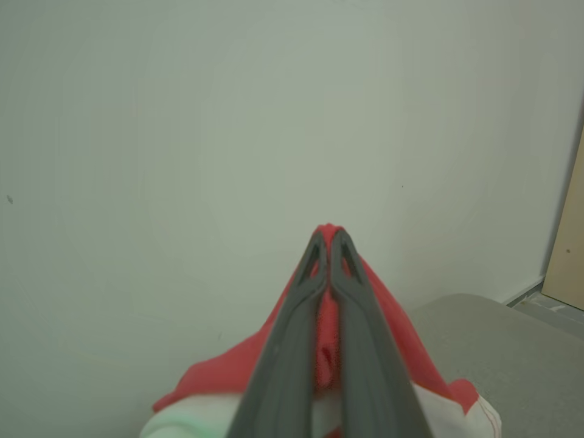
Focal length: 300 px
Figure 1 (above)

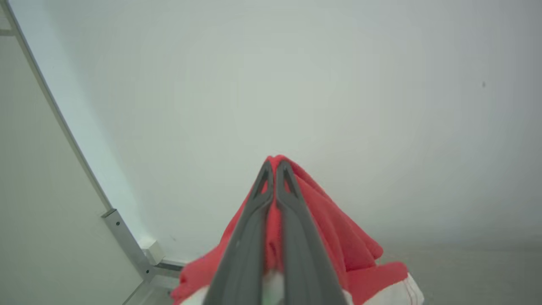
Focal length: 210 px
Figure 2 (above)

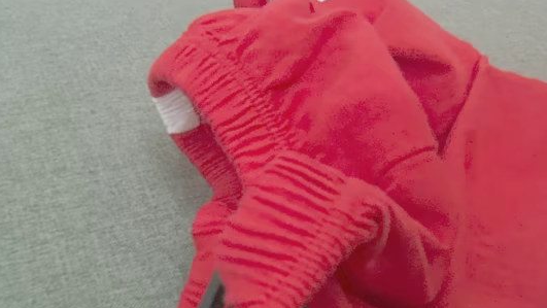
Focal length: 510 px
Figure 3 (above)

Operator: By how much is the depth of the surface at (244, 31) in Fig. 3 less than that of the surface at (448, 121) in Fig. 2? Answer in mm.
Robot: 203 millimeters.
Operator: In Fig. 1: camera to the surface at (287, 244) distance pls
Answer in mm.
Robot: 517 millimeters.
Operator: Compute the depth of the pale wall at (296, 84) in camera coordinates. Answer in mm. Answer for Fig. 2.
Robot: 440 millimeters.
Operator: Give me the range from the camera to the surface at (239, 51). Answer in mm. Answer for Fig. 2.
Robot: 450 millimeters.
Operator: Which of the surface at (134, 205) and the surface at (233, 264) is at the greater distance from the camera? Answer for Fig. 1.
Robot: The surface at (233, 264).
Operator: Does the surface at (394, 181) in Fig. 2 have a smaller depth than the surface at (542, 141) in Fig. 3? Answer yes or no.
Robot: No.
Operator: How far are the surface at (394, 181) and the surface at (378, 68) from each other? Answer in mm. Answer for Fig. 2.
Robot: 237 millimeters.
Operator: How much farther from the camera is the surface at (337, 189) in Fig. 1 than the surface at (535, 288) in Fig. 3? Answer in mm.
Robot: 384 millimeters.
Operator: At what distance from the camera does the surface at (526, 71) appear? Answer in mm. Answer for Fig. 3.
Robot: 307 millimeters.
